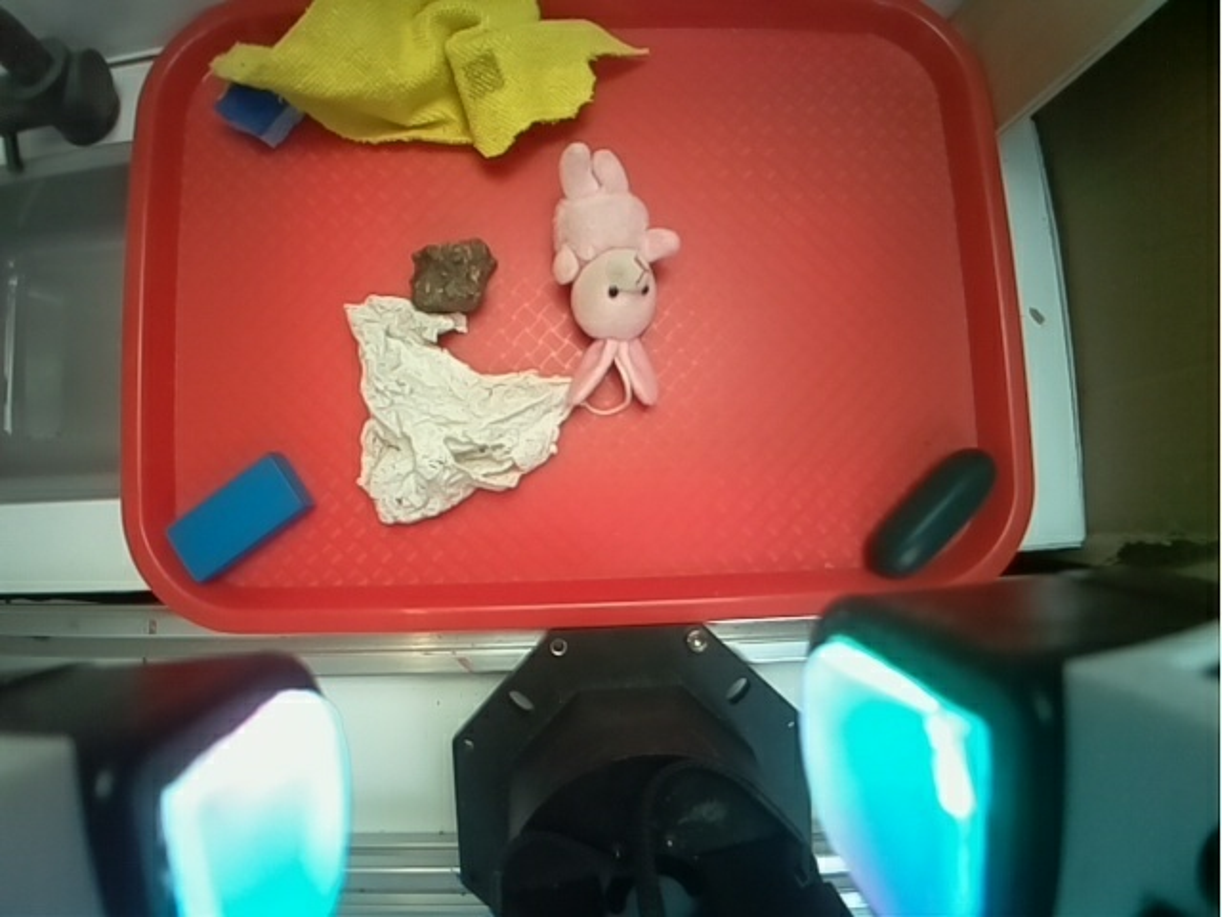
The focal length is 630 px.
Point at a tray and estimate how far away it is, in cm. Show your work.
Position in the image: (575, 608)
Edges: (126, 317), (1016, 317)
Apparent size = 1016 - 126 = 890 px
Actual size: about 42.4 cm
Depth = focal length * actual size / apparent size = 630 * 42.4 / 890 = 30.0 cm
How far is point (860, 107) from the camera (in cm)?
30.9
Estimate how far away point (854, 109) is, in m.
0.309
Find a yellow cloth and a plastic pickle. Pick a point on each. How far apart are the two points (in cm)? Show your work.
Yellow cloth: pixel (430, 65), depth: about 27.4 cm
Plastic pickle: pixel (930, 512), depth: about 28.0 cm
Gap in the image plane: about 30.2 cm
Depth gap = 28.0 - 27.4 = 0.6 cm
Total distance = sqrt(gap in the image plane^2 + depth gap^2) = sqrt(30.2^2 + 0.6^2) = 30.2 cm
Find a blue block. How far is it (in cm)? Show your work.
Position in the image: (239, 518)
Edges: (179, 561), (297, 475)
Apparent size = sqrt((297 - 179)^2 + (561 - 475)^2) = 146 px
Actual size: about 6.9 cm
Depth = focal length * actual size / apparent size = 630 * 6.9 / 146 = 29.8 cm
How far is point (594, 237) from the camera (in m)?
0.270
